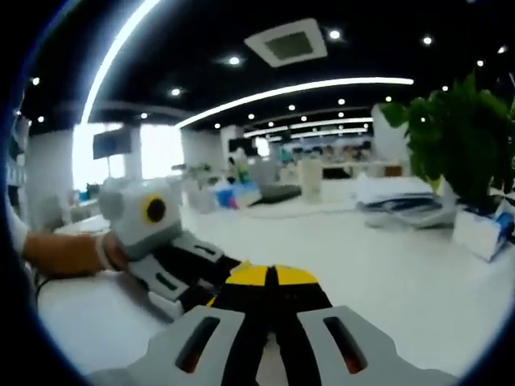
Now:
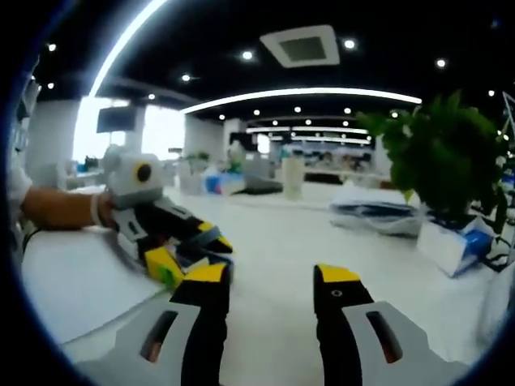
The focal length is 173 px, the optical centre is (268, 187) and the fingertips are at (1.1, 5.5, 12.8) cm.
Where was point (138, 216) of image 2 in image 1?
[161, 262]
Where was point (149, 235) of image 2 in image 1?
[190, 286]
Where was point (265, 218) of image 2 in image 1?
[296, 230]
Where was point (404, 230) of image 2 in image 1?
[438, 221]
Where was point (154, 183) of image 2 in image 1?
[170, 220]
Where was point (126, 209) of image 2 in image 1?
[145, 257]
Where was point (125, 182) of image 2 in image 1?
[134, 228]
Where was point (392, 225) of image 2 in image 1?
[427, 219]
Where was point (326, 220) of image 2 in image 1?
[359, 222]
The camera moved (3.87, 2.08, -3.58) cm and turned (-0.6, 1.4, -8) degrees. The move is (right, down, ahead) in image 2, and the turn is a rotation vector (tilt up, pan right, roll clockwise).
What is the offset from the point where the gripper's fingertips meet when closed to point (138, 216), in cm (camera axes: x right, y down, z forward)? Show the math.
In image 1: (161, 262)
Lens distortion: too large to triangulate
Depth ≈ 16.3 cm
Right of the camera ≈ -15.7 cm
Down from the camera ≈ 3.5 cm
Offset = (right, down, depth) - fingertips = (-15.7, 3.5, 16.3) - (1.1, 5.5, 12.8) = (-16.8, -2.0, 3.5) cm
If I closed now, would that point be between the fingertips? no
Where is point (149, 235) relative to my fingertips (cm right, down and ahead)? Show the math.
In image 1: (190, 286)
Lens distortion: too large to triangulate
Depth ≈ 13.9 cm
Right of the camera ≈ -12.0 cm
Down from the camera ≈ 4.8 cm
Offset = (right, down, depth) - fingertips = (-12.0, 4.8, 13.9) - (1.1, 5.5, 12.8) = (-13.1, -0.7, 1.1) cm
If I closed now, would that point be between the fingertips? no
